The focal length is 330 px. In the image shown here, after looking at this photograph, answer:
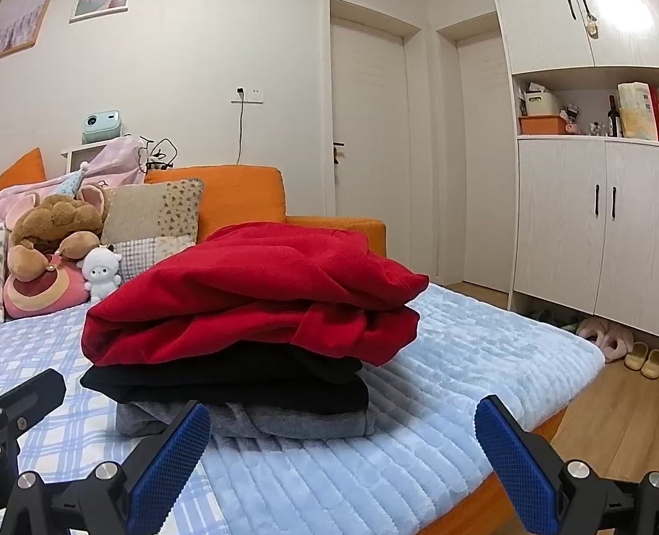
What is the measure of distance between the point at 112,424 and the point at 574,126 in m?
1.908

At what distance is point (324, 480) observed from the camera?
0.206 m

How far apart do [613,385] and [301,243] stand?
140.1cm

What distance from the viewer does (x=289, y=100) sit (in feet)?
5.271

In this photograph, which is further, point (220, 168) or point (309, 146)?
point (309, 146)

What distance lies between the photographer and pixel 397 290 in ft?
0.753

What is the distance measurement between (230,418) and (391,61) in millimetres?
2484

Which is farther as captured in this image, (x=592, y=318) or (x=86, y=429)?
(x=592, y=318)

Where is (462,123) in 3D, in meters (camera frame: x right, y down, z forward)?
(0.958, -1.096, 2.115)

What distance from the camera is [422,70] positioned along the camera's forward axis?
1.981m

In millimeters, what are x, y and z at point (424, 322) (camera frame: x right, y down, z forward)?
(139, 79, 460)

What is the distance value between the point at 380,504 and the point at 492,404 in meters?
0.152

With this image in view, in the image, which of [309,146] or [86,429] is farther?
[309,146]

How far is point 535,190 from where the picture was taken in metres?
1.314

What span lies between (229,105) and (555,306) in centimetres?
196.3

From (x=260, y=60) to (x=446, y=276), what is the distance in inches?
74.82

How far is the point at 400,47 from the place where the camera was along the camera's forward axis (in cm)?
205.0

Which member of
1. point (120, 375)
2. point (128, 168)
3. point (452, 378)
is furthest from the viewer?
point (128, 168)

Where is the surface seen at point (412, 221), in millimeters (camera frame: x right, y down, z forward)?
(600, -343, 2317)

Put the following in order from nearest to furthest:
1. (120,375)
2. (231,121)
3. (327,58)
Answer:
(120,375) < (231,121) < (327,58)

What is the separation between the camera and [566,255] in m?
1.231

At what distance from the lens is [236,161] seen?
4.954 feet

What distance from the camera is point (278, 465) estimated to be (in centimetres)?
22.1
